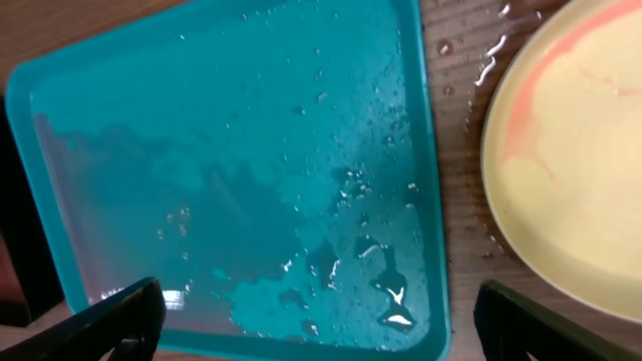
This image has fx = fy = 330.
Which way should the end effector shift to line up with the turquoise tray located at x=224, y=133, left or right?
left
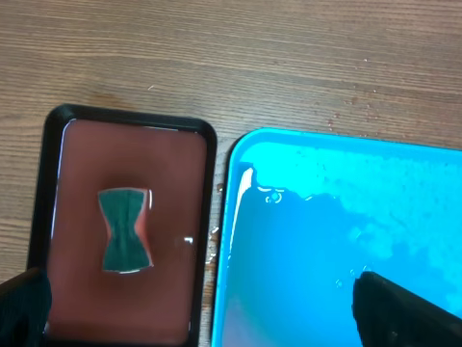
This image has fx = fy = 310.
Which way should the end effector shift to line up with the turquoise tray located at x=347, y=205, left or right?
right
